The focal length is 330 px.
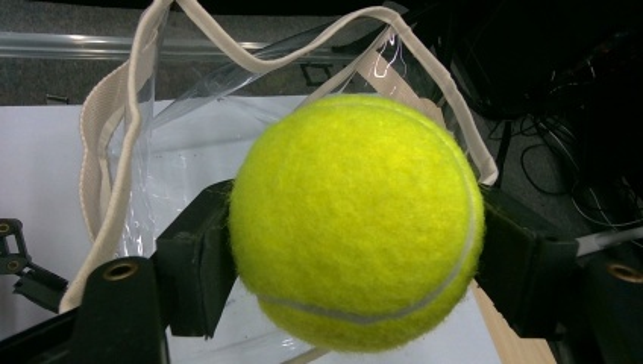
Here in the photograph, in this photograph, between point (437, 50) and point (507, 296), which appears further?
point (437, 50)

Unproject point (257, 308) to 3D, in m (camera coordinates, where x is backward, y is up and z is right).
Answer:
(-0.312, -0.121, -0.061)

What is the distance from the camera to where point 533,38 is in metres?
1.268

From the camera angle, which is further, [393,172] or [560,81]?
[560,81]

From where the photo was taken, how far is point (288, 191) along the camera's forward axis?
0.072 metres

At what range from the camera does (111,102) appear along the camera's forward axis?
0.629ft

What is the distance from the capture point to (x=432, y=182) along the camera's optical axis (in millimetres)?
72

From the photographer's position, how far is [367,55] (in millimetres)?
310

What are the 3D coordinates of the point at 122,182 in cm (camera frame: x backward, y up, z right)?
(-12.3, 0.0, -7.4)

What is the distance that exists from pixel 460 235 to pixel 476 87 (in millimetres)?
1706

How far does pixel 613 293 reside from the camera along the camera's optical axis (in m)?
0.057

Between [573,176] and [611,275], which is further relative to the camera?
[573,176]

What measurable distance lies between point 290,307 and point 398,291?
0.024 metres

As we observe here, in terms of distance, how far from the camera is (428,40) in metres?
1.399

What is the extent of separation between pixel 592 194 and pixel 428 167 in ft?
6.225

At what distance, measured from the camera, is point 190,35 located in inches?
50.19

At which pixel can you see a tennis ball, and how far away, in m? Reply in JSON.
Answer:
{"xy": [355, 220], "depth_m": 0.068}

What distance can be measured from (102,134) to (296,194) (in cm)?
16.9
